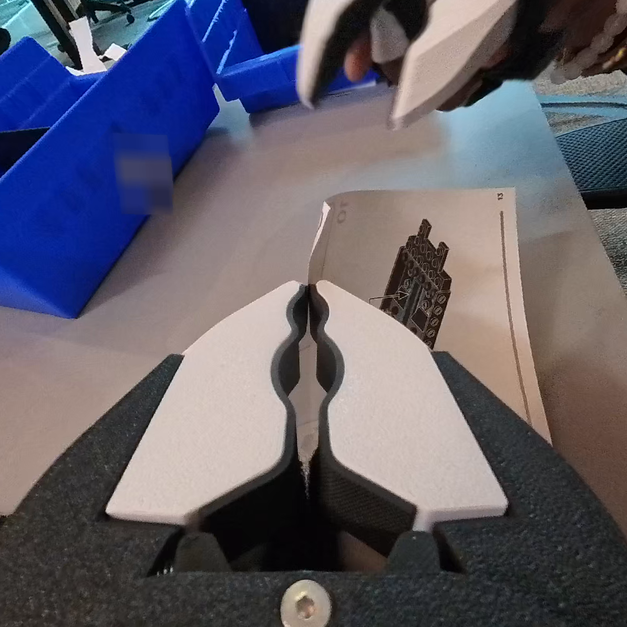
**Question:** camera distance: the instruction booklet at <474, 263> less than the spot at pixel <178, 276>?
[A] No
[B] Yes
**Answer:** B

